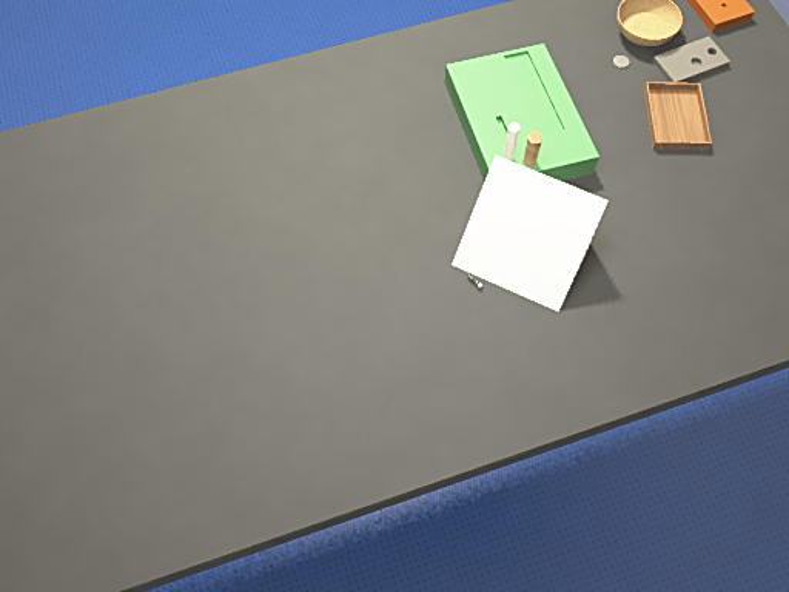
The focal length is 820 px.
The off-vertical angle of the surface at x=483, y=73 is 90°.
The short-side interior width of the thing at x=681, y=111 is 2.6 in.
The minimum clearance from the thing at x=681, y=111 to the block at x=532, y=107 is 3.4 in.
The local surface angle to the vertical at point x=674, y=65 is 89°.
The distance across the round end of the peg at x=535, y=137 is 0.7 in.
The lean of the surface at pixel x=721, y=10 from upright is 89°.
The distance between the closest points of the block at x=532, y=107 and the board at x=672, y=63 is 5.7 in.
